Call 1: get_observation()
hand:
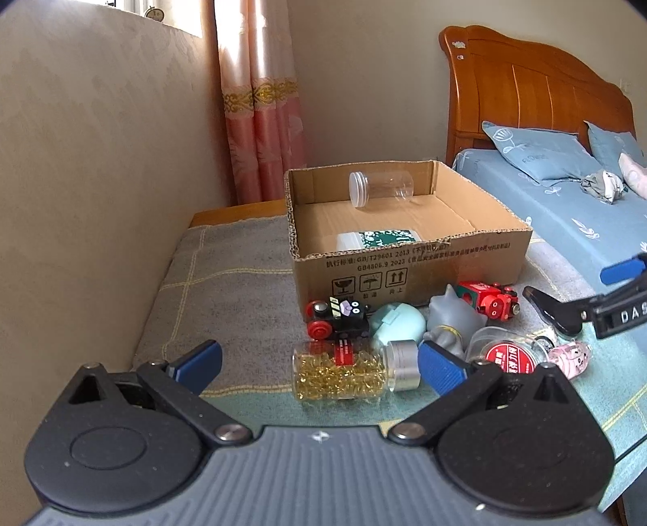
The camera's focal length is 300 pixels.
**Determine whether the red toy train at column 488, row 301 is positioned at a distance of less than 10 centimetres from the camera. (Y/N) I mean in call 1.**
N.

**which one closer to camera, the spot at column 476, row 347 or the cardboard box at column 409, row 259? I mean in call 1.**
The spot at column 476, row 347.

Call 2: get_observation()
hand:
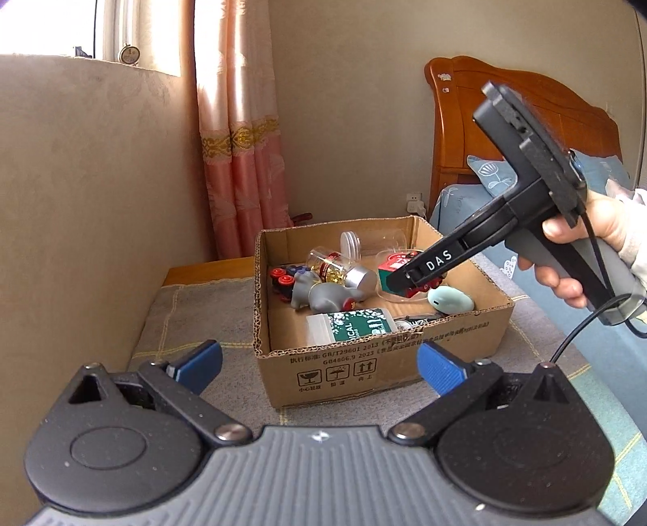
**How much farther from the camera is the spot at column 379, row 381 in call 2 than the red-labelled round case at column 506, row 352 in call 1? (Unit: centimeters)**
7.0 centimetres.

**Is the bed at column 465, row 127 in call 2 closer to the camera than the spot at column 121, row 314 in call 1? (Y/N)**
N.

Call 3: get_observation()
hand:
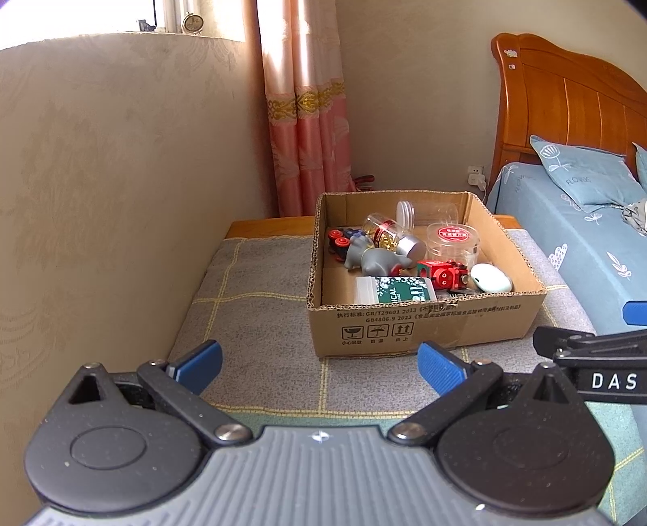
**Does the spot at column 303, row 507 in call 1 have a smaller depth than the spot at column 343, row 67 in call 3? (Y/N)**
Y.

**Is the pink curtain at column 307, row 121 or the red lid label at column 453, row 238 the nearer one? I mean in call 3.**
The red lid label.

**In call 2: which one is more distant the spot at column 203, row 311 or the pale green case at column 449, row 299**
The spot at column 203, row 311.

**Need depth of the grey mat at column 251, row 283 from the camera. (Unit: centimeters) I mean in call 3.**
40.8 centimetres.

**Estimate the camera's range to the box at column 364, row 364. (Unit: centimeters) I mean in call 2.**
24.5 centimetres.

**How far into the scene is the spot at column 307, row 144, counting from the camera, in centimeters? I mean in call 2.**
129.2 centimetres.

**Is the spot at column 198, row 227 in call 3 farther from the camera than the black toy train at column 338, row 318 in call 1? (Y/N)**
Y.

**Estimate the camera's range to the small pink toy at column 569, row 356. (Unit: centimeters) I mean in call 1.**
18.8 centimetres.

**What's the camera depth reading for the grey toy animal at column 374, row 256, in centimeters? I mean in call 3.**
34.2 centimetres.

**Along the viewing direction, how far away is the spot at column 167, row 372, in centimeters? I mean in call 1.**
9.3 centimetres.

